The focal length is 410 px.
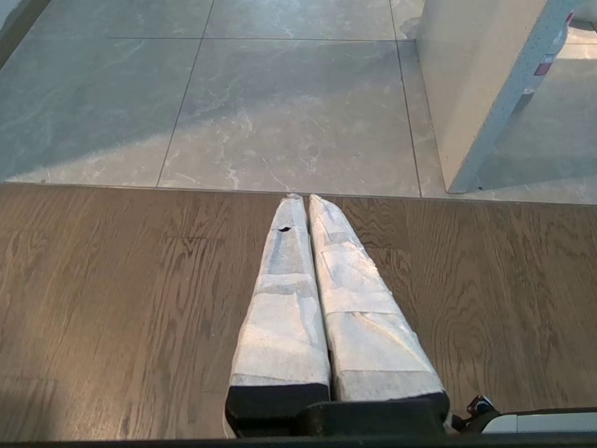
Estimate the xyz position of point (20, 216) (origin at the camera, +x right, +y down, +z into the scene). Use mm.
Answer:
(-634, -16, 876)

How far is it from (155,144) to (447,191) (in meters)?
0.72

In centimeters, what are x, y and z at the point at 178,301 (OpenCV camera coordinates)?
(-23.7, 15.2, 77.8)

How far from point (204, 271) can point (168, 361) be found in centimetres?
18.9

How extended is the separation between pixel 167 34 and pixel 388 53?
704 millimetres

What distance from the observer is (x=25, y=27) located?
50.46 inches

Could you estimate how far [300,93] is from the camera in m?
1.14

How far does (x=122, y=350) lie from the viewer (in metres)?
0.72

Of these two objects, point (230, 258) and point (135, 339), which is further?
point (230, 258)

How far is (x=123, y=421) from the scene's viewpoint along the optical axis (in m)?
0.65

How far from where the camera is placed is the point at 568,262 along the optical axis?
855 mm

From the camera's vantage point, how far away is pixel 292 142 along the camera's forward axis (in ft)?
3.38

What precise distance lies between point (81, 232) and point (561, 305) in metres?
0.99

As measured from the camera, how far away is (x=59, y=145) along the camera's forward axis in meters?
1.01

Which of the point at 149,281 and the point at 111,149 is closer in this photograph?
the point at 149,281

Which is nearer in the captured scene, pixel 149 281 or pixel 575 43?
pixel 149 281

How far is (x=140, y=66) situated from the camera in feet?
3.94
